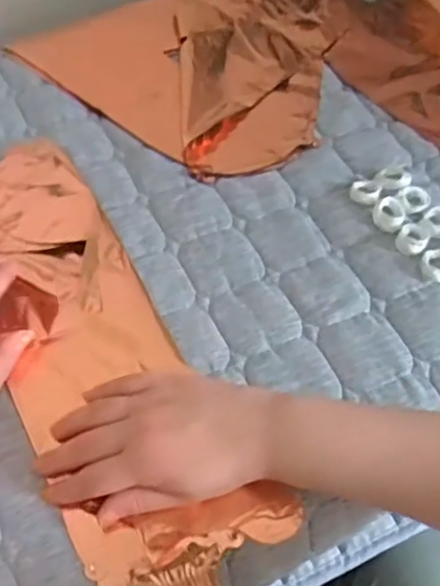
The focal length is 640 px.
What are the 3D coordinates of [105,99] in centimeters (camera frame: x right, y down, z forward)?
(-11.4, -19.4, 66.3)

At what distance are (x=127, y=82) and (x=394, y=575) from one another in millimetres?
560

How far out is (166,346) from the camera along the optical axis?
50.1 centimetres

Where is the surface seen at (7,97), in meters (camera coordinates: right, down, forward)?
(-0.212, -0.195, 0.667)

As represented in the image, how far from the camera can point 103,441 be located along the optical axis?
42.5cm

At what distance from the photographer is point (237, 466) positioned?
16.05 inches

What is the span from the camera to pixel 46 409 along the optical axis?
0.481m

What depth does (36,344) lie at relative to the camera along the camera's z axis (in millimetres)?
508

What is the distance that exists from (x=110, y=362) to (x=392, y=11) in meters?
0.552

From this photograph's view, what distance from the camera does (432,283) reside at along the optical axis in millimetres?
526

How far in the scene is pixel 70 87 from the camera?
0.674 metres

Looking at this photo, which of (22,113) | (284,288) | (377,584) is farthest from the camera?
(22,113)

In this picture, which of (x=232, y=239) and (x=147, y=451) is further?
(x=232, y=239)

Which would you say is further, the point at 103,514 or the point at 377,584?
the point at 377,584

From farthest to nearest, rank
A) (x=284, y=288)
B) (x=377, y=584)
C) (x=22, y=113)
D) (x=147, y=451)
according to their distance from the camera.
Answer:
(x=22, y=113)
(x=377, y=584)
(x=284, y=288)
(x=147, y=451)

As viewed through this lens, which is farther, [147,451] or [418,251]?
[418,251]

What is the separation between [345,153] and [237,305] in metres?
0.205

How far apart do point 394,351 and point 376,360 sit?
0.68 inches

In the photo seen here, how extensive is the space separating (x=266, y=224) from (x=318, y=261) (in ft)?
0.200

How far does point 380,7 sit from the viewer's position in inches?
30.42

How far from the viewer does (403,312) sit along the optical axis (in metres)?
0.514

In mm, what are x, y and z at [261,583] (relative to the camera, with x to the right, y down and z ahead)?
(31, 219, 463)

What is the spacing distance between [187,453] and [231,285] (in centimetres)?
17.4
